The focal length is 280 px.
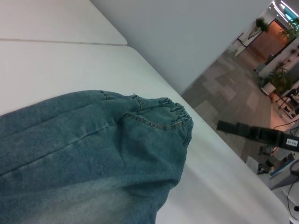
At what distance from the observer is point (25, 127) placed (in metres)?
0.325

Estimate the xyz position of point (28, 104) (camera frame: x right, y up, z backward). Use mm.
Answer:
(-149, 12, -361)

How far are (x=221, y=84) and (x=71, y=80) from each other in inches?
155.40

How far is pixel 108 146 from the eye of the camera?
1.286 ft

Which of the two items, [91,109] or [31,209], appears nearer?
[31,209]

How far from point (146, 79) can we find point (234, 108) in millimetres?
3217

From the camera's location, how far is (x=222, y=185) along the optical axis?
0.555 m

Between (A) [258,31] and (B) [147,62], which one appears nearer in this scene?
(B) [147,62]

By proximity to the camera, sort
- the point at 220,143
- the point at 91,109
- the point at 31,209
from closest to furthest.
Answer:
the point at 31,209
the point at 91,109
the point at 220,143

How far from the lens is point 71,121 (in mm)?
369

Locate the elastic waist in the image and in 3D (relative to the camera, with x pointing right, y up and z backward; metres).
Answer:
[175,112], at (0.053, 0.002, -0.515)

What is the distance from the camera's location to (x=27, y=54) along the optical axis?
0.437 meters

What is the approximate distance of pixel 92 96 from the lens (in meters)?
0.446

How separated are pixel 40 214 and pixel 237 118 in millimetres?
3433

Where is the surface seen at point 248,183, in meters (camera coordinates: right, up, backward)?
(0.229, -0.157, -0.646)

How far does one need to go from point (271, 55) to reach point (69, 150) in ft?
23.596

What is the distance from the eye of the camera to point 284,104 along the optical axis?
615.4 centimetres

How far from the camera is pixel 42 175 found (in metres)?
0.294
